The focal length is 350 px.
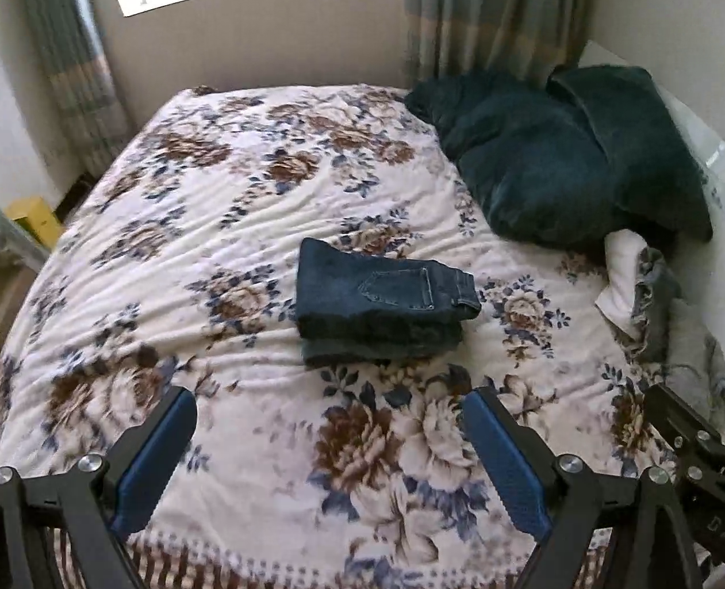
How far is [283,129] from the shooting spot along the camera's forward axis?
3.487ft

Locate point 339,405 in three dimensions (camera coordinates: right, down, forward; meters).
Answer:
(-0.036, 0.184, 0.561)

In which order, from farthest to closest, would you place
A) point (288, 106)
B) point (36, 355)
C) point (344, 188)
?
point (288, 106) > point (344, 188) > point (36, 355)

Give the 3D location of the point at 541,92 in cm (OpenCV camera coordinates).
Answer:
(64.1, -68.8, 95.5)

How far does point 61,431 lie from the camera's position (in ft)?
1.485

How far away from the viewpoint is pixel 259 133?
1.047m

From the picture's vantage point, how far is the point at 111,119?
4.495ft

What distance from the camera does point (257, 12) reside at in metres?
1.155

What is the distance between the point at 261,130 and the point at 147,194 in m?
0.438

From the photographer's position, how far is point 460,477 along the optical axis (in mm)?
496

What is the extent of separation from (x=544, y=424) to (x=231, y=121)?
131.1 centimetres

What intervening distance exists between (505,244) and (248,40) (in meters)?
1.449

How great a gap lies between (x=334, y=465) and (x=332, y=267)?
0.349 metres

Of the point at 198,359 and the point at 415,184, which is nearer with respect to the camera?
the point at 198,359

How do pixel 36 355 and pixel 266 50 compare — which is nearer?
pixel 36 355

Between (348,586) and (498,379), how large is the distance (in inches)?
17.17

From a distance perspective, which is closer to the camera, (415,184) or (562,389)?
(562,389)

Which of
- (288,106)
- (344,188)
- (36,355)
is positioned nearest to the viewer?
(36,355)

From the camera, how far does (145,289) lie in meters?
0.664

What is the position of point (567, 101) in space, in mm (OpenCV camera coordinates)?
(692, -622, 885)

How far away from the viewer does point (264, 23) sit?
120.1 centimetres

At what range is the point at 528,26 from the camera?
1.104 m

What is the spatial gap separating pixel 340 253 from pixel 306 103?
0.825 meters
